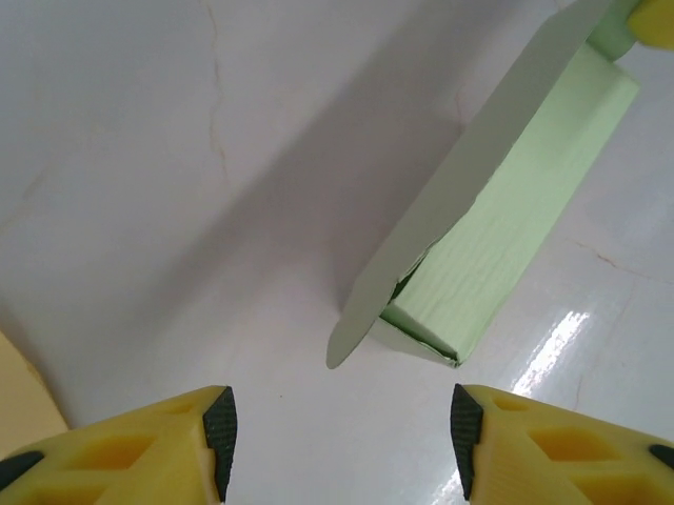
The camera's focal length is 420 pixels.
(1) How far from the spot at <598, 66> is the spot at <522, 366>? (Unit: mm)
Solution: 169 mm
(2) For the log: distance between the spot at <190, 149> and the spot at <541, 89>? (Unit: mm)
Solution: 205 mm
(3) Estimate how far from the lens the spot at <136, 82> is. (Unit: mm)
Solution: 272 mm
